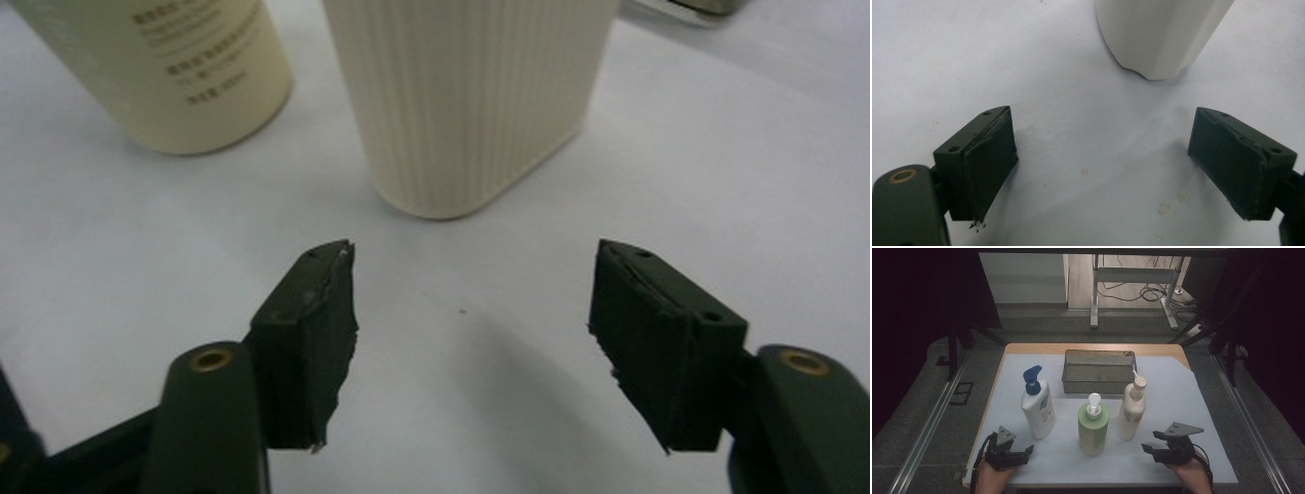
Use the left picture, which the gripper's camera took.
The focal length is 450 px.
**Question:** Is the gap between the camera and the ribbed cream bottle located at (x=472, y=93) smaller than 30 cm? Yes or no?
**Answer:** yes

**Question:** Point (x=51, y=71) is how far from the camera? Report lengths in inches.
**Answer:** 9.0 in

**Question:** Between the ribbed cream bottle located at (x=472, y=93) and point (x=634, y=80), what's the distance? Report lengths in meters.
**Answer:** 0.112 m

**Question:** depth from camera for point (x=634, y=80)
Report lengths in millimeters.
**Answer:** 195 mm

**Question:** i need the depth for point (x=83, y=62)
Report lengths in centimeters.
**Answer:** 15.1 cm

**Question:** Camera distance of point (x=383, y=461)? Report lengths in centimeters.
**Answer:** 12.4 cm

